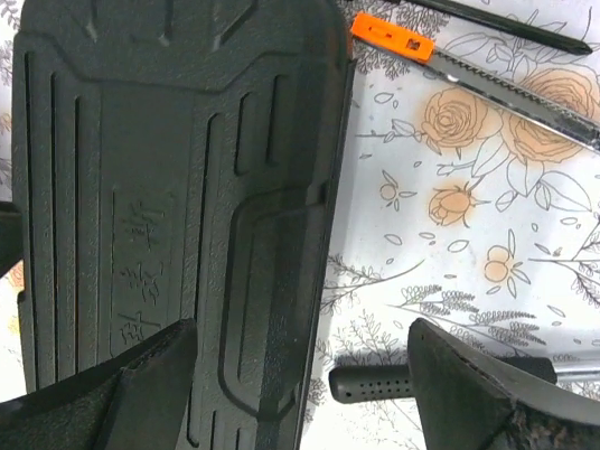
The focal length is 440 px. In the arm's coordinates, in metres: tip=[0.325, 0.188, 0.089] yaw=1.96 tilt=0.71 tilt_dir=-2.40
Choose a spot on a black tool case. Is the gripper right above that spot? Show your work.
Black tool case: at (178, 123)
Going straight down, the gripper lands at: (349, 276)
Offset right in the picture ~ -0.053 m
Offset up in the picture ~ 0.070 m
Picture right, in the arm's axes = (cos(yaw), sin(yaw)) = (cos(1.96), sin(1.96)) = (-0.379, 0.925)
Picture up, in the arm's axes = (-sin(yaw), cos(yaw)) = (-0.925, -0.379)
Move = offset right * picture right + offset up * picture up = -0.053 * (-0.379, 0.925) + 0.070 * (-0.925, -0.379) = (-0.045, -0.076) m
Target = tip + move = (0.325, 0.188) + (-0.045, -0.076) = (0.280, 0.112) m
Length of the move = sqrt((-0.045)**2 + (-0.076)**2) = 0.088 m
Lined up (within 0.02 m)? 0.088 >= 0.02, so no
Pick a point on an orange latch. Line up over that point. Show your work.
Orange latch: at (382, 34)
Going straight down, the gripper lands at: (349, 276)
Offset right in the picture ~ 0.014 m
Offset up in the picture ~ 0.113 m
Picture right, in the arm's axes = (cos(yaw), sin(yaw)) = (cos(1.96), sin(1.96)) = (-0.379, 0.925)
Picture up, in the arm's axes = (-sin(yaw), cos(yaw)) = (-0.925, -0.379)
Move = offset right * picture right + offset up * picture up = 0.014 * (-0.379, 0.925) + 0.113 * (-0.925, -0.379) = (-0.110, -0.030) m
Target = tip + move = (0.325, 0.188) + (-0.110, -0.030) = (0.215, 0.158) m
Length of the move = sqrt((-0.110)**2 + (-0.030)**2) = 0.114 m
Lined up before the move (within 0.02 m)? 0.114 >= 0.02, so no
